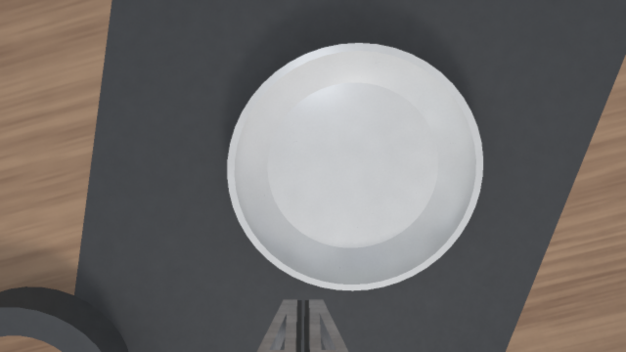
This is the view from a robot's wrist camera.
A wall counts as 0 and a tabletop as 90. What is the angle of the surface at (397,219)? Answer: 90°
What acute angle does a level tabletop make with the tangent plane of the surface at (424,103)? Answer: 32°
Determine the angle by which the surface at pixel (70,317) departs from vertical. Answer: 0°
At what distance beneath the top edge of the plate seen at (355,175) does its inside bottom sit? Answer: 1.4 centimeters
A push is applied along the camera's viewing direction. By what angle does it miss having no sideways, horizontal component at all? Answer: 16°
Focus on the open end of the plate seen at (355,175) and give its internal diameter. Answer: 13.3 centimeters
